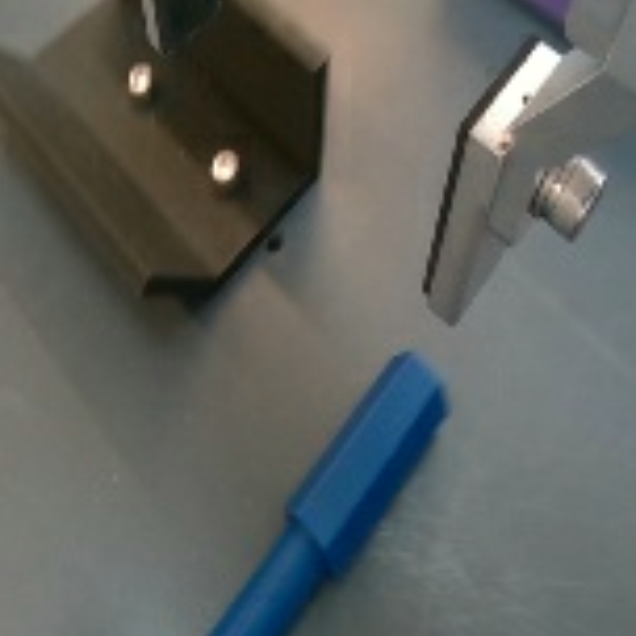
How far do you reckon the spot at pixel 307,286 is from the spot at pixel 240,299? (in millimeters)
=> I'd say 25 millimeters.
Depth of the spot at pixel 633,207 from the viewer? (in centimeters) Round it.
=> 26 centimeters from the camera.
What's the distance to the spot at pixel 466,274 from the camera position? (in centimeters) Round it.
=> The depth is 12 centimeters.
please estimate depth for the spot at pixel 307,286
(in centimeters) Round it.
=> Looks like 24 centimeters.
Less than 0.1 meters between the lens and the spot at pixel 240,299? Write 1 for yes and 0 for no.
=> 0
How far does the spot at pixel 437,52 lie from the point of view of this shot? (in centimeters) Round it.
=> 29 centimeters.
